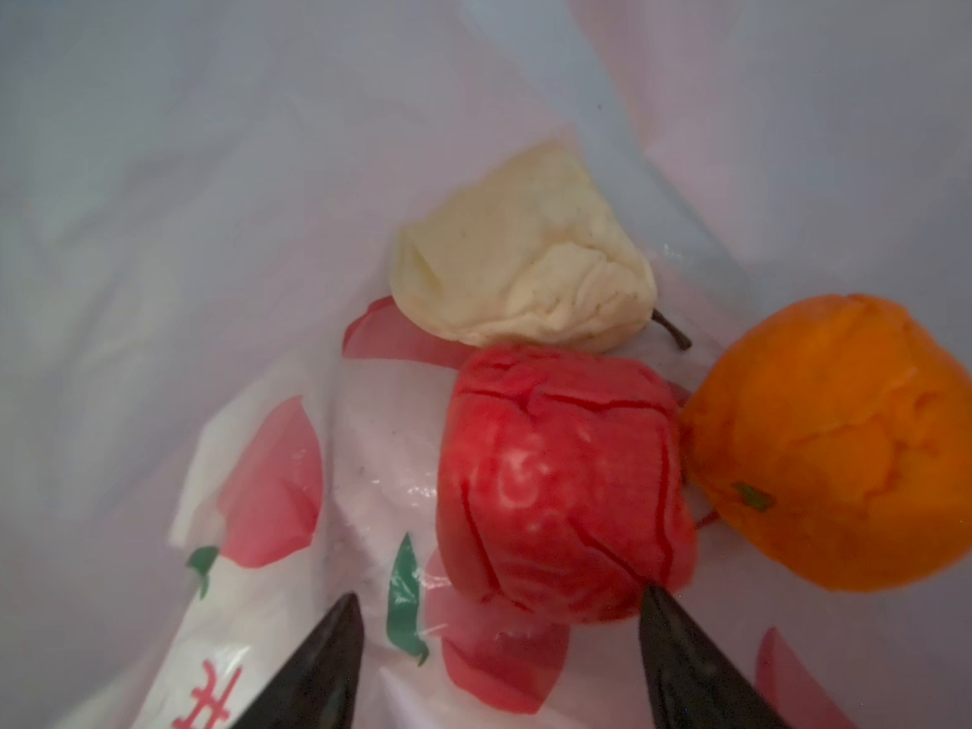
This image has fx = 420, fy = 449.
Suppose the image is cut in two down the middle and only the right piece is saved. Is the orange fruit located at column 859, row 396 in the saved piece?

Yes

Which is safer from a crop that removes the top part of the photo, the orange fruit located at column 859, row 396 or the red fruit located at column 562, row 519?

The red fruit

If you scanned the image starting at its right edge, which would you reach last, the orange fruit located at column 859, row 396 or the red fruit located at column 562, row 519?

The red fruit

